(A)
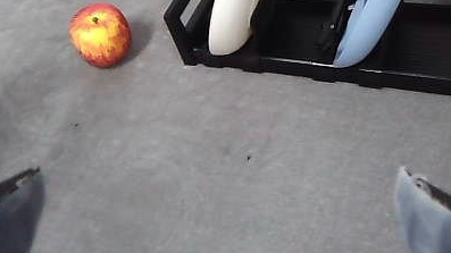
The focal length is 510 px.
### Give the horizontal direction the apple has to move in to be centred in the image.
Right.

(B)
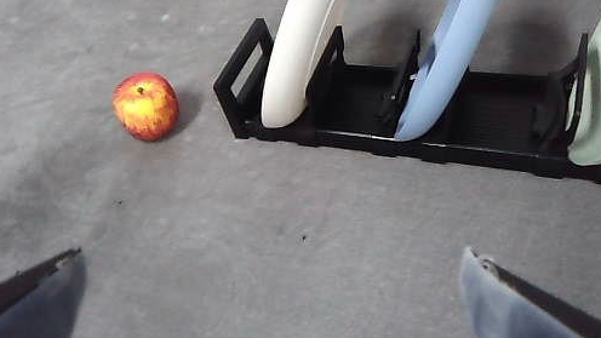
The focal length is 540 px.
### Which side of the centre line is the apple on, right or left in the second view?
Left.

